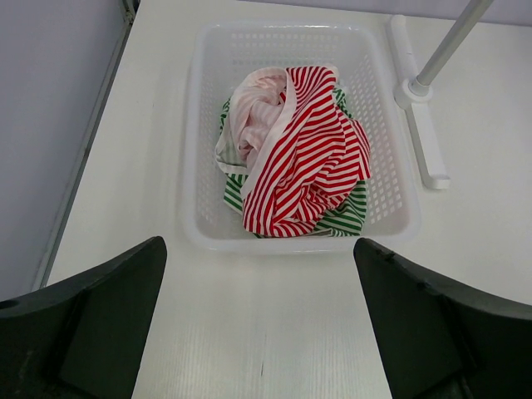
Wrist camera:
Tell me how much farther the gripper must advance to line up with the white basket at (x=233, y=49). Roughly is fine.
Something like 0.42 metres.
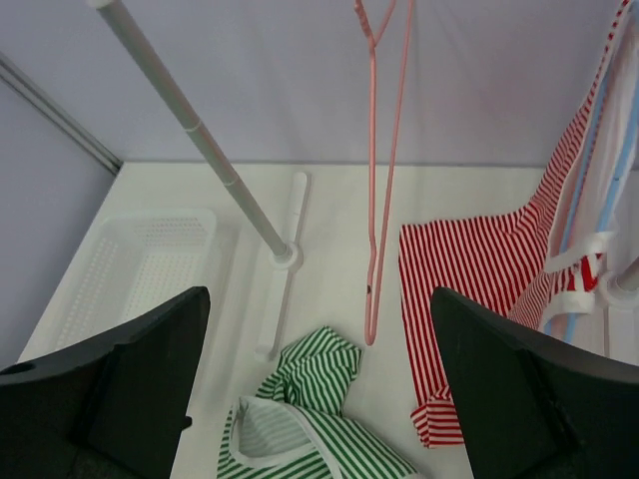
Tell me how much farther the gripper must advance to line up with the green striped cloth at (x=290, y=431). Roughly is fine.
Something like 0.06 metres.
